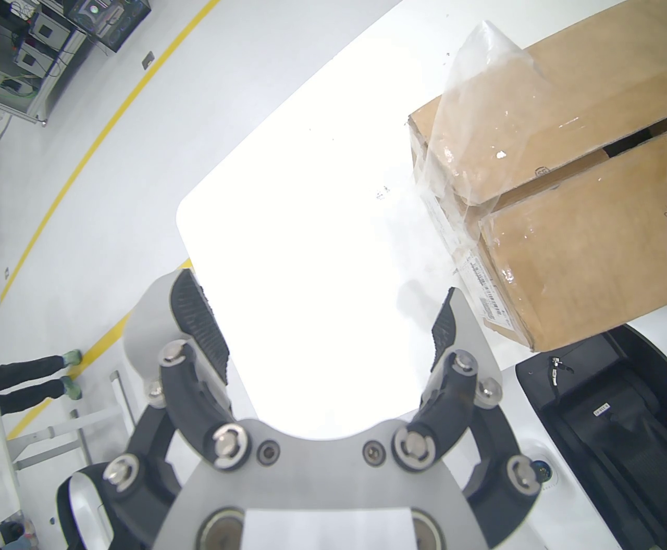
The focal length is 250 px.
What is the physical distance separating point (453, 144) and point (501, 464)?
0.231m

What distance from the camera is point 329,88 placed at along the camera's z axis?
44.7 centimetres

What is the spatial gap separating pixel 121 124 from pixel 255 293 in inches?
84.07

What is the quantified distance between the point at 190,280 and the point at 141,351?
0.032m

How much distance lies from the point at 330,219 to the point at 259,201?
0.155m

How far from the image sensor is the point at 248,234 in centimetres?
49.5

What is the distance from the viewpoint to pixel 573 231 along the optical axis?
6.95 inches

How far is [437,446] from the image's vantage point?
62 mm

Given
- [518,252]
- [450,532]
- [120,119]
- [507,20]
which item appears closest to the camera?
[450,532]

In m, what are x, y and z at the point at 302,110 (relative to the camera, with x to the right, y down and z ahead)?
(-0.043, -0.316, 0.465)

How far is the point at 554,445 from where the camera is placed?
1.610ft

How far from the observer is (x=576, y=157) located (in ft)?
0.568

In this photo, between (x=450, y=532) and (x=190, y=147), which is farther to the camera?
(x=190, y=147)

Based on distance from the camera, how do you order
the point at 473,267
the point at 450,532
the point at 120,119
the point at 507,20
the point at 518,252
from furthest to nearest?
the point at 120,119 > the point at 507,20 > the point at 473,267 > the point at 518,252 > the point at 450,532

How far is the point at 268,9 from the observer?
129.7cm

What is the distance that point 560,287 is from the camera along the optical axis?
0.183 metres

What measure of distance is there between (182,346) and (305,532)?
6.4 cm

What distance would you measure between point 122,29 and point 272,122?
2.564 m

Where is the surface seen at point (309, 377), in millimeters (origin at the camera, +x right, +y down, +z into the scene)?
(-26, 177, 435)

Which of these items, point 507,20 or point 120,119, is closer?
point 507,20

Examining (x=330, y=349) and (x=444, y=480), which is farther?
(x=330, y=349)

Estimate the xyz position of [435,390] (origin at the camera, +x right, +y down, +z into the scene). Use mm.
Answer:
(35, 37, 78)

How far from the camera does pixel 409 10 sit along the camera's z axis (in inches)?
15.69
